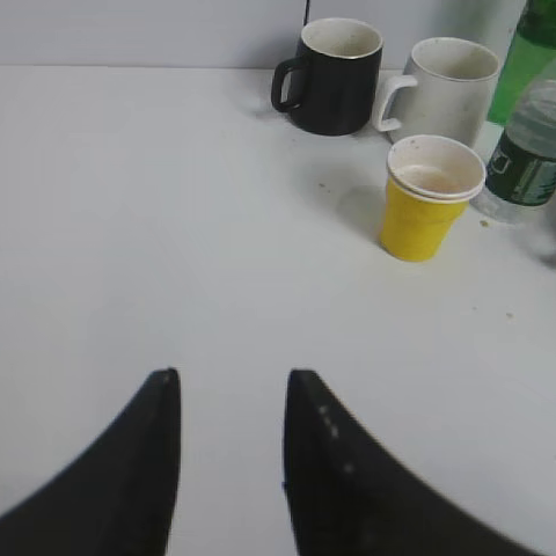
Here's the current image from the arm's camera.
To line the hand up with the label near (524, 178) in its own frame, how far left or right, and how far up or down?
right: 9.7 inches and down: 1.3 inches

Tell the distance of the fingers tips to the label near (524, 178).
approx. 17.4 inches

